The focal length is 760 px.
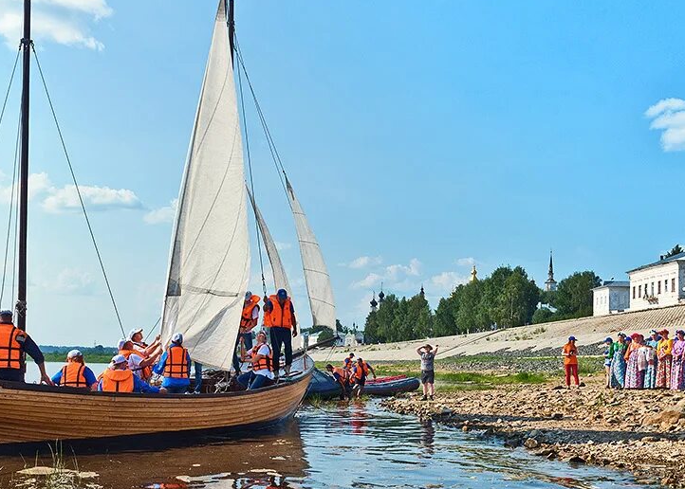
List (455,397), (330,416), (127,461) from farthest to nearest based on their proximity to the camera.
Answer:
(455,397)
(330,416)
(127,461)

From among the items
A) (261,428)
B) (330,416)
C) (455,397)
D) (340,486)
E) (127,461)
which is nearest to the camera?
(340,486)

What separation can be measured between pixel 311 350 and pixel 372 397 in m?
8.27

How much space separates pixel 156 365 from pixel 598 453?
10319 mm

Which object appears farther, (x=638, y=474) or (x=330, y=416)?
(x=330, y=416)

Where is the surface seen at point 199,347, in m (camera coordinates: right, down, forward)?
(-3.42, 2.48, 18.14)

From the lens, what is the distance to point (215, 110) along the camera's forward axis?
20.1 m

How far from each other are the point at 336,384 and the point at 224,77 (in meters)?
14.8

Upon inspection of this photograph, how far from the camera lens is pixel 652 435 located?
14.2 metres

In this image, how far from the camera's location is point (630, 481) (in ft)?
33.9

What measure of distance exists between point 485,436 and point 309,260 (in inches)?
470

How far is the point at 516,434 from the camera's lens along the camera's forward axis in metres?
16.2

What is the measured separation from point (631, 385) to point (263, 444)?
15915 millimetres

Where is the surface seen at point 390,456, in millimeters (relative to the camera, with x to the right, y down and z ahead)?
(870, 3859, 13599)

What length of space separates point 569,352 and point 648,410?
36.7 feet

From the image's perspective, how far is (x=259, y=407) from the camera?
1772 cm

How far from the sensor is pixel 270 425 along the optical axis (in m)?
18.7

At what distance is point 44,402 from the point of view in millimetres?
13132

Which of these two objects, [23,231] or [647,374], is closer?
[23,231]

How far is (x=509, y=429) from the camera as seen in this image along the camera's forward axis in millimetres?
17341

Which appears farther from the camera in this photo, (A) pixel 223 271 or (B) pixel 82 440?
(A) pixel 223 271

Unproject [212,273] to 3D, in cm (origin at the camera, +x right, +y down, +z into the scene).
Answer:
(-318, 72, 1860)

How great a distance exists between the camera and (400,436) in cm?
1723
